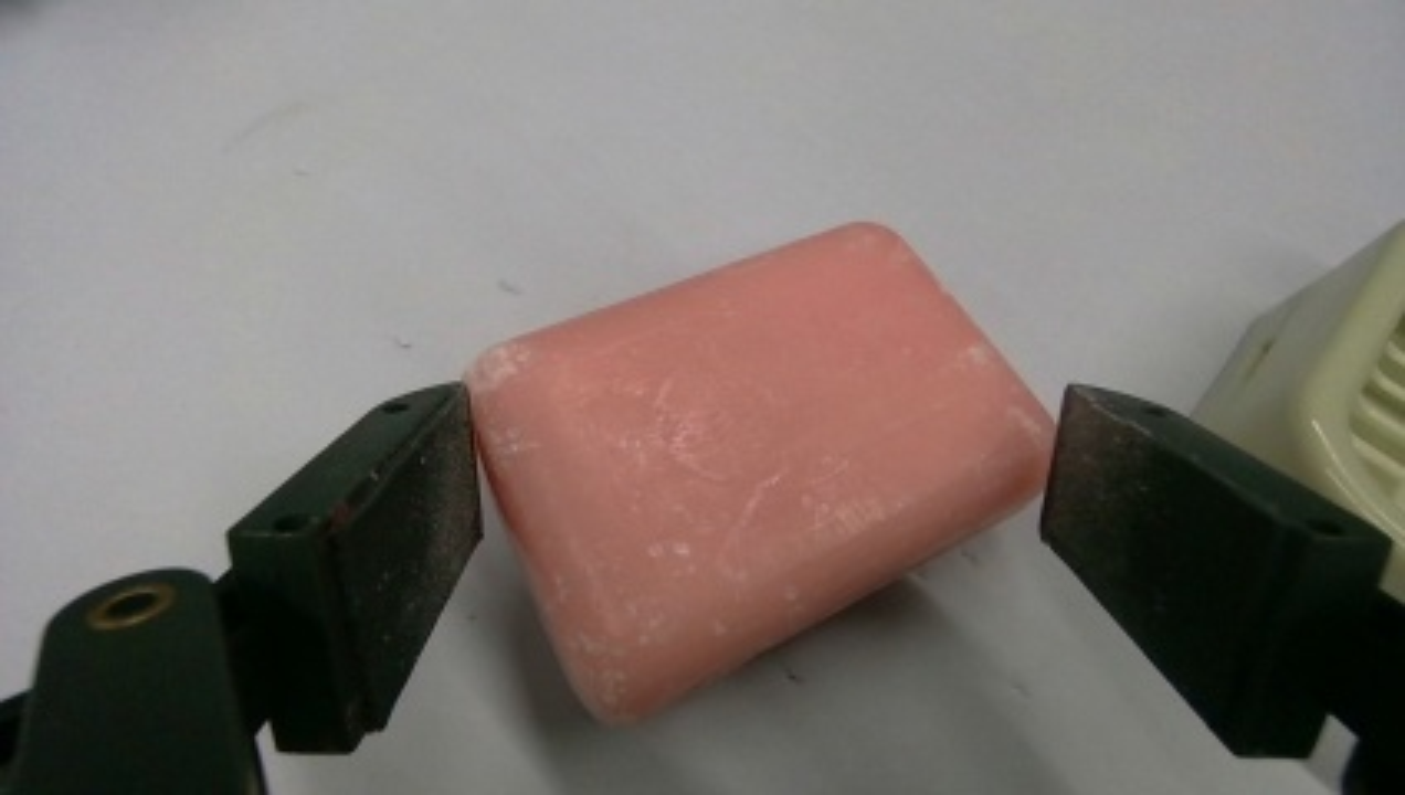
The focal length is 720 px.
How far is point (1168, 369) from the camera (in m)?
0.147
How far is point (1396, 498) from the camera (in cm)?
11.6
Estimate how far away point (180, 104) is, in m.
0.157
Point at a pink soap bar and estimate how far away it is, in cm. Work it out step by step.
Pixel: (767, 428)
Endpoints: (520, 556), (976, 328)
Size in the image = sqrt((976 - 520)**2 + (556 - 328)**2) = 510 px
Actual size ~ 6.3 cm
Depth = focal length * actual size / size in the image = 720 * 6.3 / 510 = 8.9 cm
